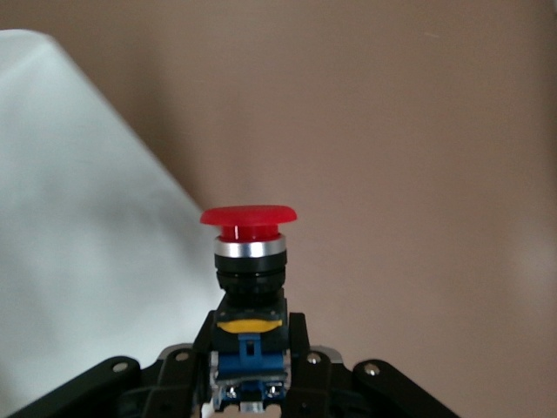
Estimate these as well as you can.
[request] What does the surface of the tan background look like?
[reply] It looks plain and smooth, with soft, blurry shading and no clear pattern.
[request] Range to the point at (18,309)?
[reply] It's 24 cm away.
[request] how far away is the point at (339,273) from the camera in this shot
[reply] Approximately 42 cm.
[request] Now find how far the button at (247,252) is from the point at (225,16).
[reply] I get 37 cm.
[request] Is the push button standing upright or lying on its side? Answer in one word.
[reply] Upright
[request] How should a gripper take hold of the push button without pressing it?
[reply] Grip the sides below the cap.
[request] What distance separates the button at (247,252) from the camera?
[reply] It's about 13 cm away.
